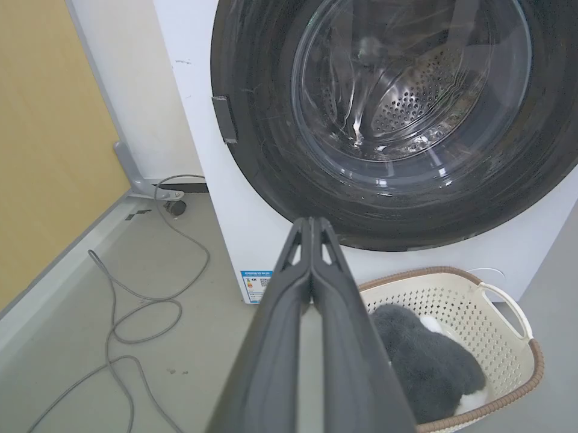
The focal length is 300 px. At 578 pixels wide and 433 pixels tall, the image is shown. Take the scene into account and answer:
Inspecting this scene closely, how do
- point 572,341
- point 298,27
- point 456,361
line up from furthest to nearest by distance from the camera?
point 572,341 → point 456,361 → point 298,27

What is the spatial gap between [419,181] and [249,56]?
0.315 metres

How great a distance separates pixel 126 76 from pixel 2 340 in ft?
2.583

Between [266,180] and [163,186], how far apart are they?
869 mm

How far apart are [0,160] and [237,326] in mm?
666

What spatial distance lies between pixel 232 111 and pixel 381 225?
28.1 cm

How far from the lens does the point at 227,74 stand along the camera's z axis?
36.1 centimetres

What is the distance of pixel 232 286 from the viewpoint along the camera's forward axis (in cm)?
79.9

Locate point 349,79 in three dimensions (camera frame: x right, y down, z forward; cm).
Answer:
(8.6, -19.8, 41.2)

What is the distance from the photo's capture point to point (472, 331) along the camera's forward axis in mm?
535

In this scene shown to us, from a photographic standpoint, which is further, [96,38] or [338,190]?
[96,38]

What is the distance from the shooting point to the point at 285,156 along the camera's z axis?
43.1 cm

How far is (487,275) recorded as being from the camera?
55.2 centimetres

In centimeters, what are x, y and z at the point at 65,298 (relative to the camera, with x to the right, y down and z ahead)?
(-61.5, 22.6, 85.8)

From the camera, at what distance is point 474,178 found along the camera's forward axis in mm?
412

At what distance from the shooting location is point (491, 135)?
0.397 m

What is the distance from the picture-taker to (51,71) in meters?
0.801

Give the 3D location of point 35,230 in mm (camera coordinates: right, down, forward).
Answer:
(-656, 35, 805)

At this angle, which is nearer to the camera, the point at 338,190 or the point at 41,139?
the point at 338,190

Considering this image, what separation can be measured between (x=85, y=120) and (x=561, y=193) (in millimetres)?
1193

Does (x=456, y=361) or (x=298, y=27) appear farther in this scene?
(x=456, y=361)

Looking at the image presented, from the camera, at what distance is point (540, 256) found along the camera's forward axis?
1.669 ft

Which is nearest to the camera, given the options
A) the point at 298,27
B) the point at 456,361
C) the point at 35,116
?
the point at 298,27
